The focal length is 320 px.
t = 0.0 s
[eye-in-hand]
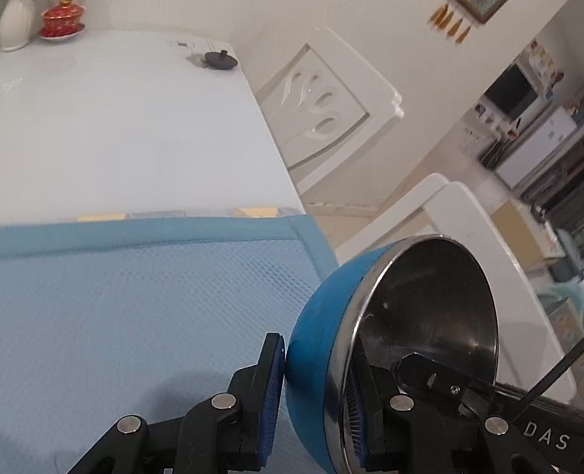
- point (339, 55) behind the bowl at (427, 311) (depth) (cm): 39.3
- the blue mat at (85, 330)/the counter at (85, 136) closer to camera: blue mat
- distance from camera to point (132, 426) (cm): 6.1
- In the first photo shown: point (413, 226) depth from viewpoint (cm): 38.1
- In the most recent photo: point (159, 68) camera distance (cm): 50.7
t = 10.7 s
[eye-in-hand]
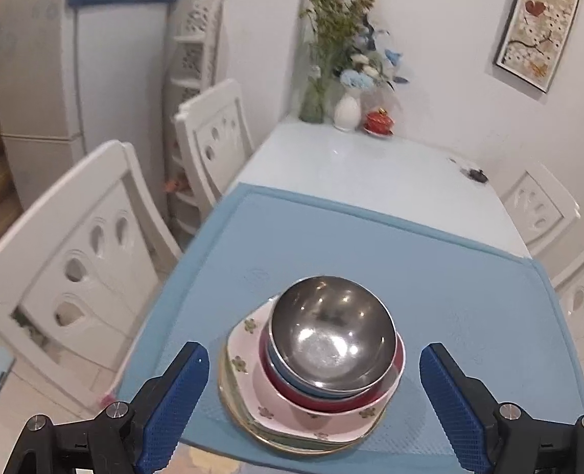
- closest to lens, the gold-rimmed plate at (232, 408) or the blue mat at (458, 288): gold-rimmed plate
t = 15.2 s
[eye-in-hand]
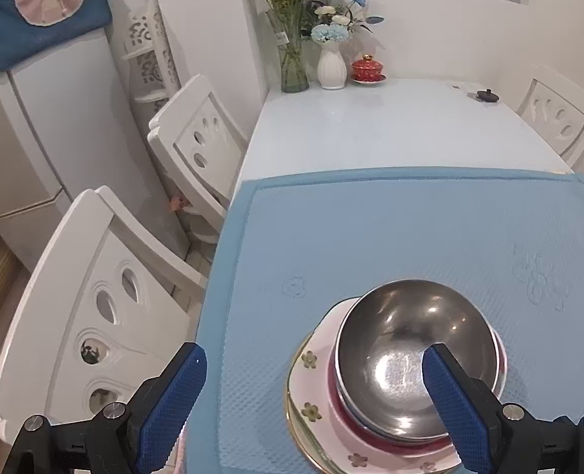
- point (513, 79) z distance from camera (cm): 81.3
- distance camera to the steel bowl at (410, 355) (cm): 20.6
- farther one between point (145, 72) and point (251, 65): point (145, 72)
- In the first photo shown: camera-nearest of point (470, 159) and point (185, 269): point (185, 269)
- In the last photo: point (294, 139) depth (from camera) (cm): 69.1
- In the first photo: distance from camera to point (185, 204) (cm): 34.8
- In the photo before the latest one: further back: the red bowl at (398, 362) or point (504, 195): point (504, 195)
